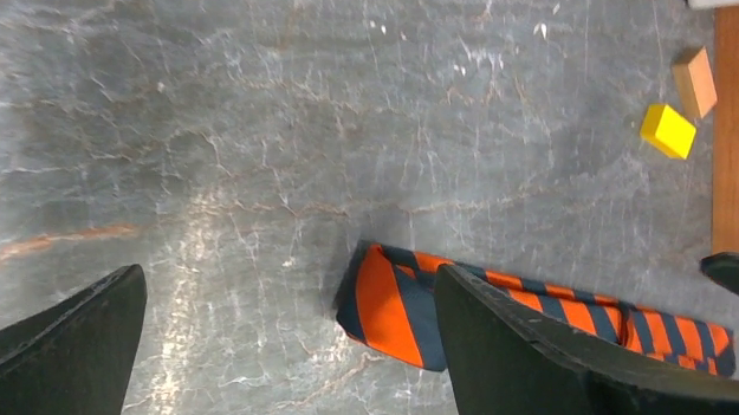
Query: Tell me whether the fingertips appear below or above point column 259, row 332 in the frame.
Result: In the frame, the fingertips are above point column 259, row 332.
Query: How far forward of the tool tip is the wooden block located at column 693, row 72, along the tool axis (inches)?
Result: 9.5 inches or so.
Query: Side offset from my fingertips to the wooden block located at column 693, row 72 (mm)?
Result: My estimate is 304 millimetres to the right.
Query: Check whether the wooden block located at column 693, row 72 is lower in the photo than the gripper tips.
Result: No.
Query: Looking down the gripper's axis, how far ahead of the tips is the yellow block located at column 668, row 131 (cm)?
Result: Something like 20.5 centimetres.
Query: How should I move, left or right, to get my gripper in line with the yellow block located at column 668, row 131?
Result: Right, no doubt.
